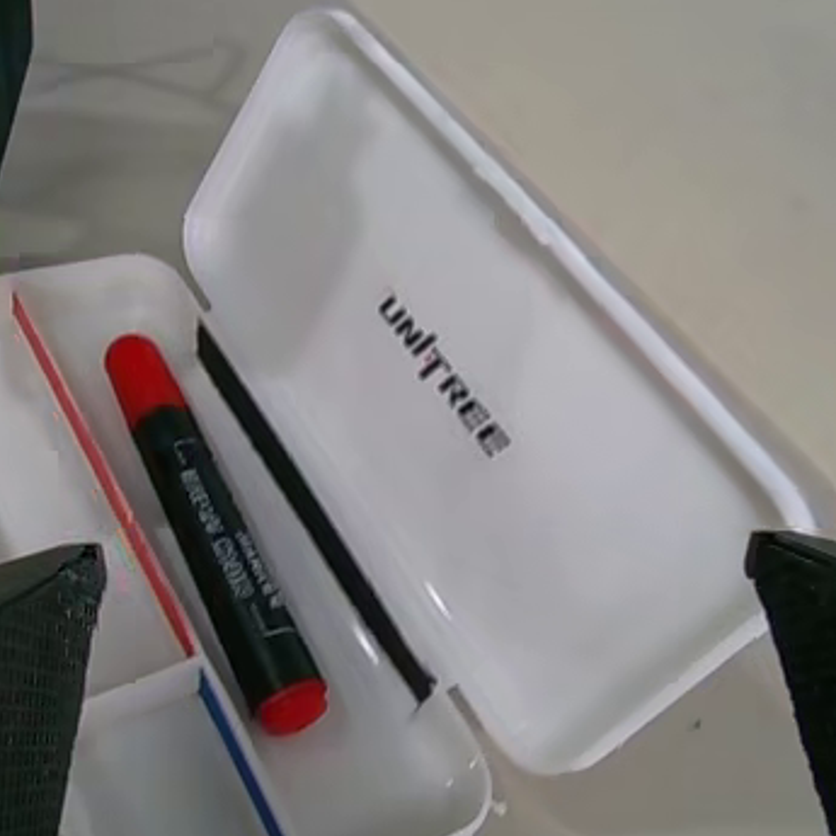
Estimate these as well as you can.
Say the depth of the red marker. Give it in inches. No need to be exact. Write numbers in words.
=> ten inches
What's the z-distance of the thin black stick from the camera, in inches? No need to be exact. Write numbers in words.
=> ten inches
